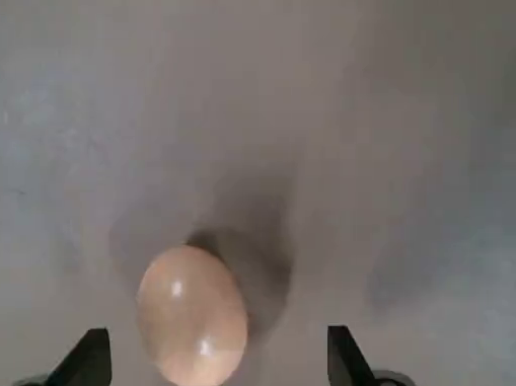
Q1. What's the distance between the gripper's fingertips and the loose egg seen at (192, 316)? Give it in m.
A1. 0.017 m.

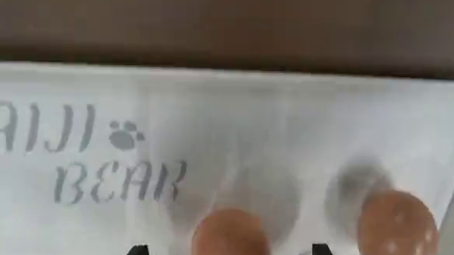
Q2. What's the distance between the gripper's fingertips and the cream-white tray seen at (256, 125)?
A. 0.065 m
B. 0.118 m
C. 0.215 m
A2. A.

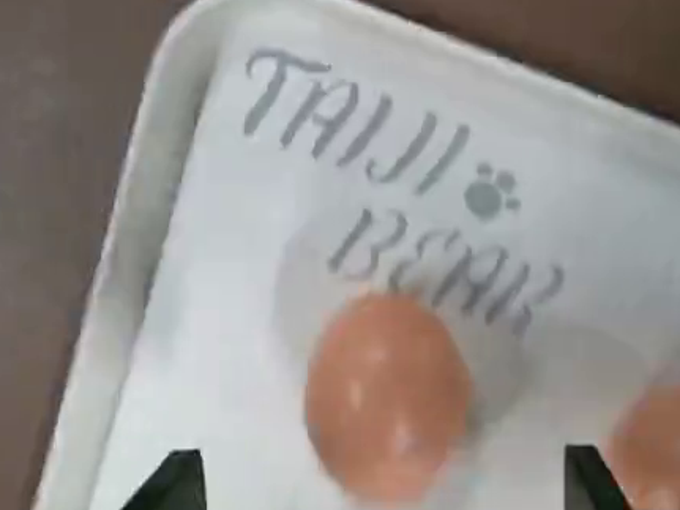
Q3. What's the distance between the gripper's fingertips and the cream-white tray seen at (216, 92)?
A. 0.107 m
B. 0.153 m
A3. A.

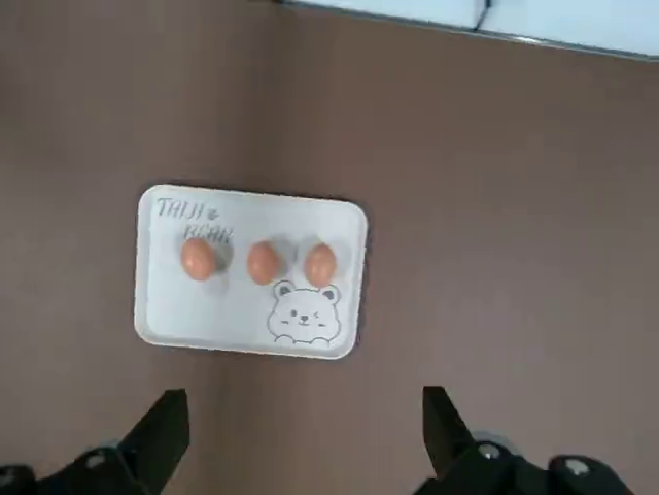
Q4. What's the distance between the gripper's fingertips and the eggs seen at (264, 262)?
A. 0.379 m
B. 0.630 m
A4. A.

